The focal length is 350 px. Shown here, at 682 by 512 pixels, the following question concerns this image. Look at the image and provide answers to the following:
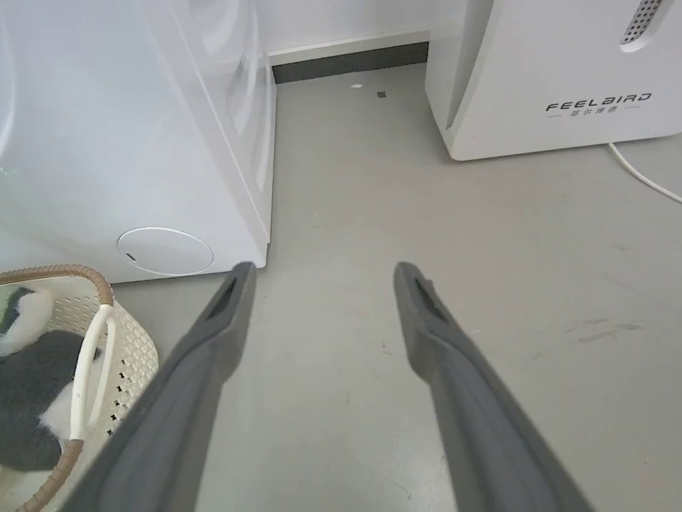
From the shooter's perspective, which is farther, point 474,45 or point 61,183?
point 474,45

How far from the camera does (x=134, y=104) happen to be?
257mm

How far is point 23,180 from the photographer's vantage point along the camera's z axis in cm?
30.2

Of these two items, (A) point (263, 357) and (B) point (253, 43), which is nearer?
(A) point (263, 357)

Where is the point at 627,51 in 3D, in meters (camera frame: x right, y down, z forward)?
(0.346, -0.247, 0.425)

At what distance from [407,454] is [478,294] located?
0.21 metres

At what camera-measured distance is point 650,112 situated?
1.694ft

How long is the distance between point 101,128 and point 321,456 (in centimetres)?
37.7

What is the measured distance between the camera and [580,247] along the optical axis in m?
0.49

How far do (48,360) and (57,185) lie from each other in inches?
7.15

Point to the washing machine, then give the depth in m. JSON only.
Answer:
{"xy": [77, 142], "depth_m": 0.277}

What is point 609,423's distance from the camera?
1.214ft

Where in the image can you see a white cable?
[668, 194]

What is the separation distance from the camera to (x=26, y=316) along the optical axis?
36.8 cm

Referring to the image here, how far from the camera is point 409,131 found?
0.65m

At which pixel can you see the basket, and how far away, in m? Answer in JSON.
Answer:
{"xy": [43, 270], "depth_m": 0.343}

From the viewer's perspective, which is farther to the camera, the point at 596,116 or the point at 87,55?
the point at 596,116

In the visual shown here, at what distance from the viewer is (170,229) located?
384 mm

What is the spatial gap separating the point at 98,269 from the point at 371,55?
675 millimetres

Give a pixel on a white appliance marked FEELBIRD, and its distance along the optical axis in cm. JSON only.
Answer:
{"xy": [576, 72], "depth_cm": 44.8}

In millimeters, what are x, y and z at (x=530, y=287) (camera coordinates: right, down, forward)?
(243, 40, 465)
